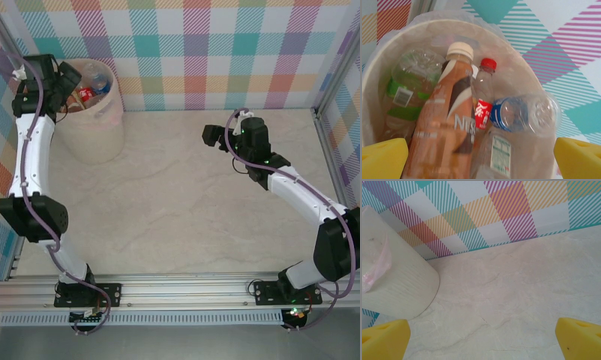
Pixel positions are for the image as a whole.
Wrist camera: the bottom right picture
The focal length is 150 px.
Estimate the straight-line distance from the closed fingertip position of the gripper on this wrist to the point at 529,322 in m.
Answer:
0.26

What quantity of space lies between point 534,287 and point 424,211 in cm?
41.4

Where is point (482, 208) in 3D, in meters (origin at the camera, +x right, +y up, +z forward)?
(0.008, 0.182, 0.423)

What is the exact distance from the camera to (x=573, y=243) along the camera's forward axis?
37.1 cm

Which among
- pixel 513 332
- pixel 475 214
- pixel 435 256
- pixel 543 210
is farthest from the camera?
pixel 435 256

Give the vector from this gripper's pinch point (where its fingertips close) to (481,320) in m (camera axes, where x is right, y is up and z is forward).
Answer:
(0.003, -0.091, 0.281)

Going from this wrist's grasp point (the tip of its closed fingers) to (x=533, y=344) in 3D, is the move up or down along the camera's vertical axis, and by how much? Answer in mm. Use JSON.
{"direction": "down", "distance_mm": 112}

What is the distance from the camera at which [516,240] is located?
0.49 m

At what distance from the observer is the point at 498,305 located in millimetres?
376

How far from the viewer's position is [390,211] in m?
0.51

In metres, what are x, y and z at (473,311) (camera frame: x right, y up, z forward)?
(-0.016, -0.111, 0.400)

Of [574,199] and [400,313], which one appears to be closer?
[574,199]

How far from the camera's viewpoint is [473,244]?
0.56 m

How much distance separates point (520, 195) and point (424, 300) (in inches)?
16.42

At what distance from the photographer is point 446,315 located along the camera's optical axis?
440mm

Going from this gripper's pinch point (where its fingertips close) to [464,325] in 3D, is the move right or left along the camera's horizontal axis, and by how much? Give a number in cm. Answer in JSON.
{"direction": "left", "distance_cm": 4.2}

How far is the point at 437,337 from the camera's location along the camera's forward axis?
0.41 m

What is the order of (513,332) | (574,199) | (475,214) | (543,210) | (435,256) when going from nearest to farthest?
(513,332)
(574,199)
(543,210)
(475,214)
(435,256)

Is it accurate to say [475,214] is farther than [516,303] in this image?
Yes

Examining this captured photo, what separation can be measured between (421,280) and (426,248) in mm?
234

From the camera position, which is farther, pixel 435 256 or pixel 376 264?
pixel 435 256

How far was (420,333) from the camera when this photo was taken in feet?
1.47

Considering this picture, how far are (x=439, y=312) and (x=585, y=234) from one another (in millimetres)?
464

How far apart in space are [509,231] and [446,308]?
31.6 centimetres

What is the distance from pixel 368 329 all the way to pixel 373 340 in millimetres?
15

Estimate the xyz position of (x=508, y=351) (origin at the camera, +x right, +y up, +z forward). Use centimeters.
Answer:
(6.1, -16.7, 30.3)

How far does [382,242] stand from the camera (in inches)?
13.95
